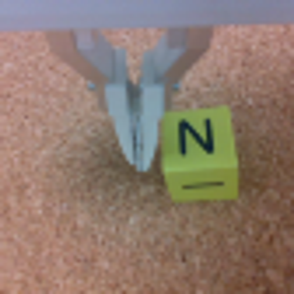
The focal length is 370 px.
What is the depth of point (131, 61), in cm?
25.8
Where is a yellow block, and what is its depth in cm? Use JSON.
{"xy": [201, 162], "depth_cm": 16.9}
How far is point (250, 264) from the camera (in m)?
0.175
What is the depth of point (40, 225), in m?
0.205
